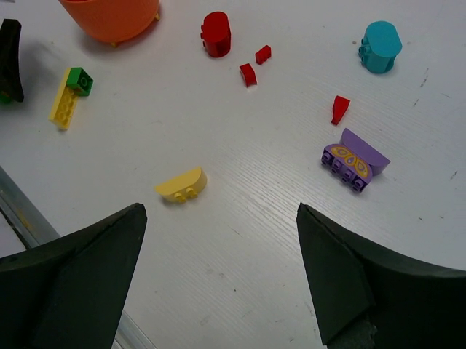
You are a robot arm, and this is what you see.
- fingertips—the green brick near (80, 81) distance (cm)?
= 41.5
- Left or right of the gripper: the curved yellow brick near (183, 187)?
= left
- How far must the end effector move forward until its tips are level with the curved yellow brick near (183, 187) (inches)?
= 5.1
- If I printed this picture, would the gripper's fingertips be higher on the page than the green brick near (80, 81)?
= no
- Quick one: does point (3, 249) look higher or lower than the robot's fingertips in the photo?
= lower
